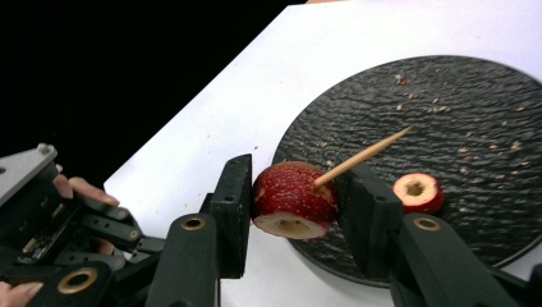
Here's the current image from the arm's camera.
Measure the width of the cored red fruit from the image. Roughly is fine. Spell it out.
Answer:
three centimetres
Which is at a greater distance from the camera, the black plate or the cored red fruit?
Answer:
the black plate
